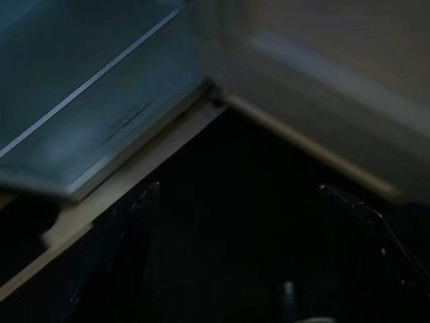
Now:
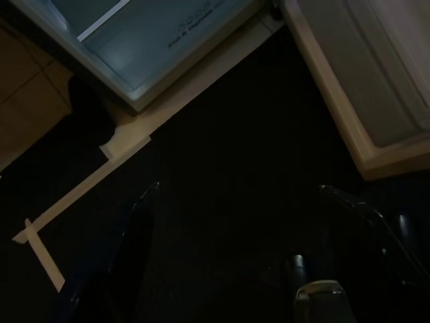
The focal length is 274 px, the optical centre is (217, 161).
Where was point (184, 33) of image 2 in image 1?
[117, 130]
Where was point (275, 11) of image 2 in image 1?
[213, 99]
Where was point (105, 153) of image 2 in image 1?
[47, 240]
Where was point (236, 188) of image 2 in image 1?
[172, 278]
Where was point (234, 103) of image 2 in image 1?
[173, 190]
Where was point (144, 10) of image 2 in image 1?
[63, 125]
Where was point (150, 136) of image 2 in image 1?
[91, 222]
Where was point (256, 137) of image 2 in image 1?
[192, 225]
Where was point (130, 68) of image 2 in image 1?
[63, 166]
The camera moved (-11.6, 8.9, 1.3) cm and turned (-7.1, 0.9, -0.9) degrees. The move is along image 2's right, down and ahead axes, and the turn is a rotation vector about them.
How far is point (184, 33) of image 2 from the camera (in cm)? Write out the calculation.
In image 1: (117, 130)
Lens distortion: small
Corrected for the turn = (117, 130) rotated by (7.1, -0.9, 0.9) degrees = (111, 93)
Parallax in x = 111 − 184 = -73 px
Pixels from centre = 111 − 217 = -106 px
Depth = (focal length × move right − pixels from centre × move ahead) / parallax = (274 × (-11.6) − (-106) × 1.3) / (-73) = (-3178.4 − (-137.8)) / (-73) = -3040.6 / (-73) = 41.7 cm
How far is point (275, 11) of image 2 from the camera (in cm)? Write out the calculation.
In image 1: (213, 99)
Lens distortion: small
Corrected for the turn = (213, 99) rotated by (7.1, -0.9, 0.9) degrees = (210, 62)
Parallax in x = 210 − 275 = -65 px
Pixels from centre = 210 − 217 = -7 px
Depth = (focal length × move right − pixels from centre × move ahead) / parallax = (274 × (-11.6) − (-7) × 1.3) / (-65) = (-3178.4 − (-9.1)) / (-65) = -3169.3 / (-65) = 48.8 cm
